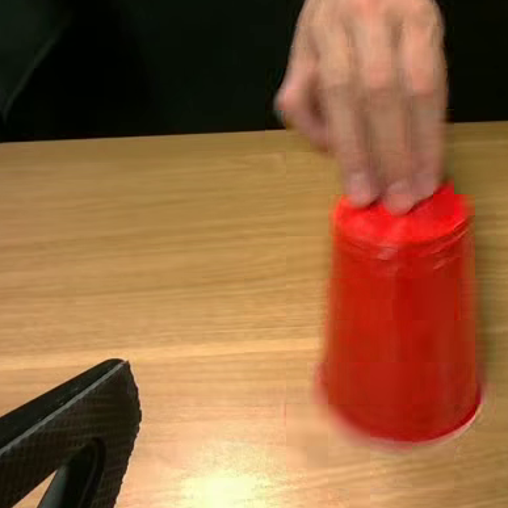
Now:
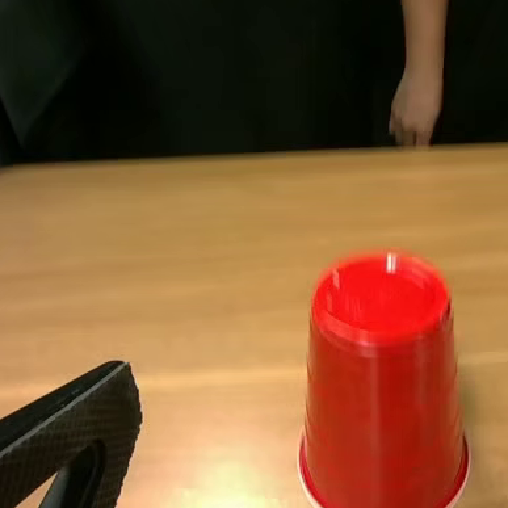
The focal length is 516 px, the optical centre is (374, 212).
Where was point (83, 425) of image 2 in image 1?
on the gripper
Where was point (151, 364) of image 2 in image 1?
[133, 337]
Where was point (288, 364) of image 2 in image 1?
[280, 336]
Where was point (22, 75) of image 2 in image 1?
[6, 48]
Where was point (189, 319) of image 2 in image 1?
[175, 291]
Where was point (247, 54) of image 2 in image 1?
[241, 26]
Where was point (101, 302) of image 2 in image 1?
[82, 274]
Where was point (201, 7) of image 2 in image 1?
out of view
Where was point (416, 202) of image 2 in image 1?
hidden
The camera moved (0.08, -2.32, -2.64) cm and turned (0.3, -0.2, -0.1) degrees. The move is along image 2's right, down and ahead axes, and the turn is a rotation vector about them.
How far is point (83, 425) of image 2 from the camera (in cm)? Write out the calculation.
Match in image 1: it moves with the camera, so can't triangulate
Estimated depth ≈ 6.7 cm
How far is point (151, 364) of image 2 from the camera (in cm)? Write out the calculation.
Match in image 1: (133, 337)
Lens distortion: small
With the camera's turn undone = (133, 337) rotated by (-0.3, 0.2, 0.1) degrees = (135, 339)
Shift in y = 339 - 364 = -25 px
Pixels from centre = 339 - 212 = 127 px
Depth = (focal length · move down - pixels from centre · move ahead) / shift = (516 · (-2.32) - 127 · (-2.64)) / (-25) = (-1197.12 - (-335.28)) / (-25) = -861.84 / (-25) = 34.5 cm
